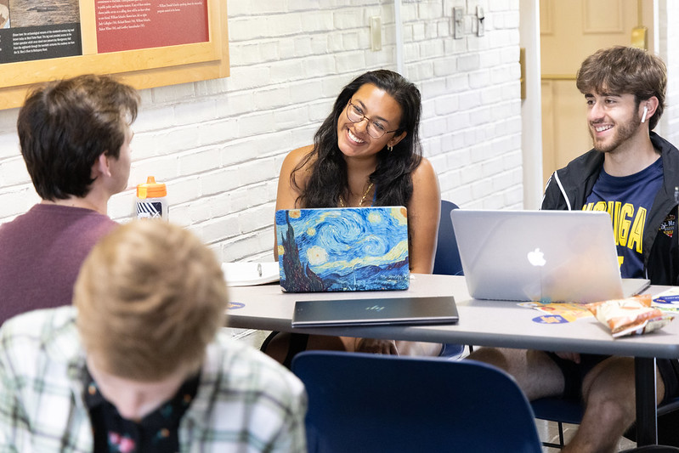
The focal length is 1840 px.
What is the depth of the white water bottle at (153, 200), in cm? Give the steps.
Edge pixels: (150, 175), (150, 217)
Physical span ≈ 10.4 cm
Span in pixels = 217 - 175 = 42 px
Depth = focal length · physical span / span in pixels = 1840 · 10.4 / 42 = 455.6 cm
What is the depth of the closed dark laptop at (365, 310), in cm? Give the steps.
Edge pixels: (293, 315), (457, 310)
Physical span ≈ 35.2 cm
Span in pixels = √((457 - 293)² + (315 - 310)²) = 164 px
Depth = focal length · physical span / span in pixels = 1840 · 35.2 / 164 = 394.9 cm
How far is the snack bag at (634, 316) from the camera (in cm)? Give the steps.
Edge pixels: (586, 305), (672, 318)
Physical span ≈ 17.7 cm
Span in pixels = √((672 - 586)² + (318 - 305)²) = 87 px
Depth = focal length · physical span / span in pixels = 1840 · 17.7 / 87 = 374.3 cm
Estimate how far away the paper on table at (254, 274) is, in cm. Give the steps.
Edge pixels: (224, 274), (279, 272)
Physical span ≈ 13.0 cm
Span in pixels = √((279 - 224)² + (274 - 272)²) = 55 px
Depth = focal length · physical span / span in pixels = 1840 · 13.0 / 55 = 434.9 cm
